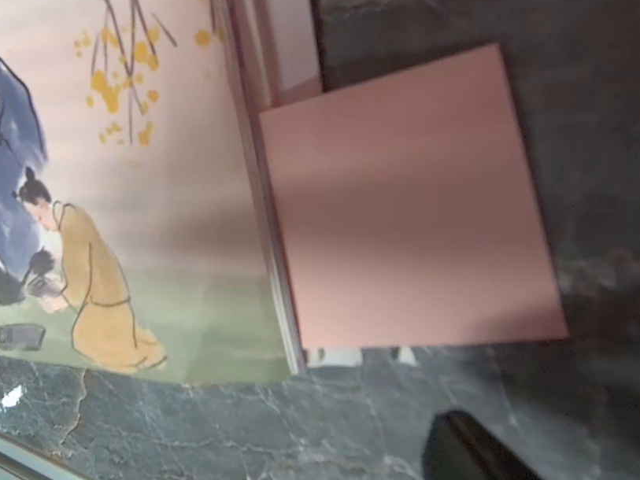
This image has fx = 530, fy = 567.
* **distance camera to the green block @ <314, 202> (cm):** not in frame
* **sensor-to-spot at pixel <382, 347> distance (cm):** 13
